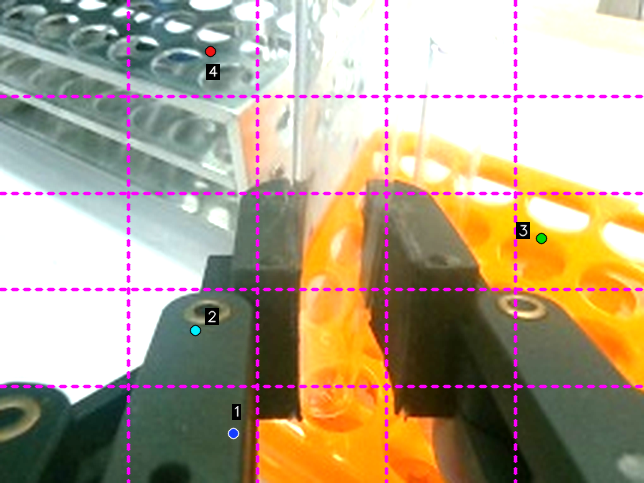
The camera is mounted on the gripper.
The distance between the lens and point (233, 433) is 0.054 m.
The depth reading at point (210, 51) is 0.201 m.
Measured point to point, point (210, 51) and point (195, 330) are 0.157 m apart.
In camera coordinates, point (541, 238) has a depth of 0.165 m.
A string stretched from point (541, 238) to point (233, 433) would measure 0.135 m.
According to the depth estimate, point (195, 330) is 0.069 m from the camera.
